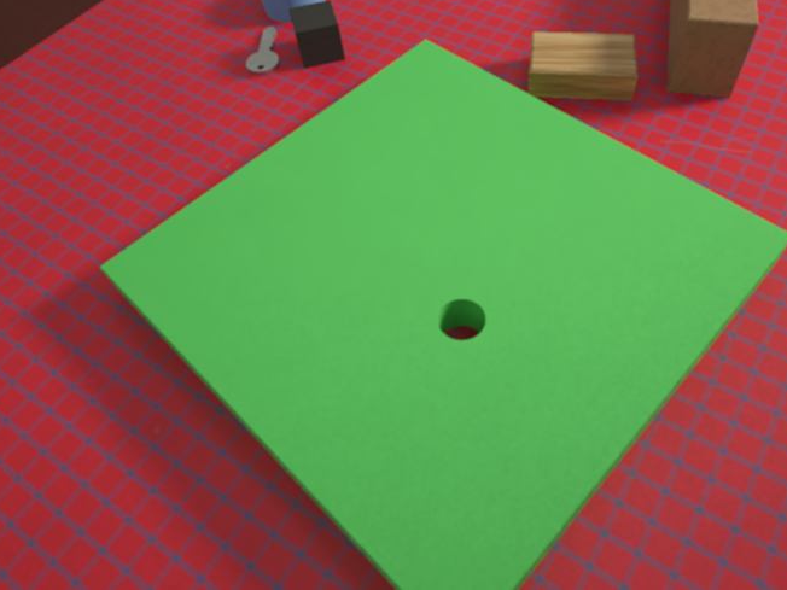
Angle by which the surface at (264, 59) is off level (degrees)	1
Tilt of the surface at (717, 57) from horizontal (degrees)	90
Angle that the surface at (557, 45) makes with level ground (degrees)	0
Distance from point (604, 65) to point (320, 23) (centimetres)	15.2
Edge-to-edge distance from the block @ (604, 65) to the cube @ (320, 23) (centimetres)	10.4
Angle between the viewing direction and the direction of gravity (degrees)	33
